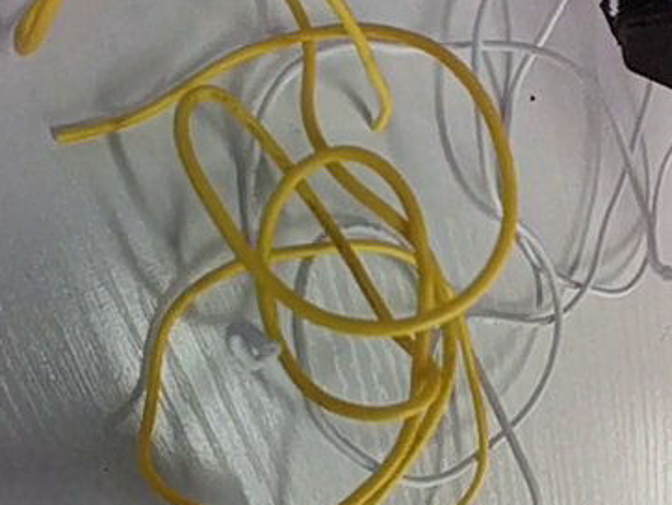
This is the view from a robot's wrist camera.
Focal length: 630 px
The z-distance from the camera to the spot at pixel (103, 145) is 8.7 cm.
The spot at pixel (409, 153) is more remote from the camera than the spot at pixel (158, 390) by 2.1 cm.
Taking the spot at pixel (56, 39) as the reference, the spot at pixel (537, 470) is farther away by 5.6 cm.
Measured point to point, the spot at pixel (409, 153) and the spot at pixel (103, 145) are 5.4 cm apart.
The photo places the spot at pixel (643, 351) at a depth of 15.6 cm.
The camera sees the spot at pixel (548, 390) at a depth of 13.7 cm.
